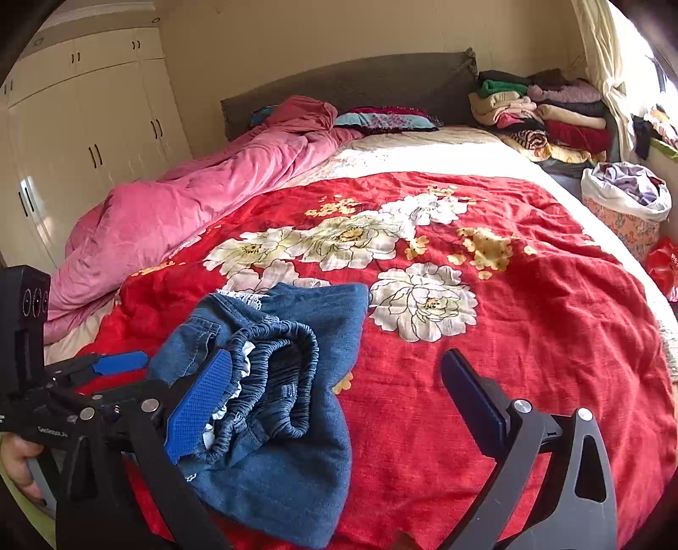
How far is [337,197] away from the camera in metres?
0.534

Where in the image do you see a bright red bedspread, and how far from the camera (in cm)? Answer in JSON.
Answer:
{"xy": [530, 317], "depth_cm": 19.7}

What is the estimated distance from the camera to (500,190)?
16.89 inches

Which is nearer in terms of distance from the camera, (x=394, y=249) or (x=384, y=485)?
(x=384, y=485)

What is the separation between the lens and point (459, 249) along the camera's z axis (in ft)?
0.963

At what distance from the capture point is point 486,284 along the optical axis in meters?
0.246

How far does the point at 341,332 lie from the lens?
201 mm

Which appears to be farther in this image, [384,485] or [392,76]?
[392,76]

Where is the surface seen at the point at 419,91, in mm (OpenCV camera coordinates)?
(594, -1346, 1444)

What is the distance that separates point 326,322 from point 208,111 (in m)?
2.865

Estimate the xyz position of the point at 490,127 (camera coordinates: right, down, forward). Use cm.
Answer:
(94.5, -93.0, 119.1)

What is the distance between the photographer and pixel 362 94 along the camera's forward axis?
1.571m

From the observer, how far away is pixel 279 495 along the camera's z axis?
0.379 feet

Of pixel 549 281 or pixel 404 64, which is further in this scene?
pixel 404 64

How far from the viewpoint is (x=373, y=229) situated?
0.363m

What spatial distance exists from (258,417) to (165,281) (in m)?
0.311

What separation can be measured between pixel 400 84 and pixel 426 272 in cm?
185.7

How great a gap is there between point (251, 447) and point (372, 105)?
2031 millimetres
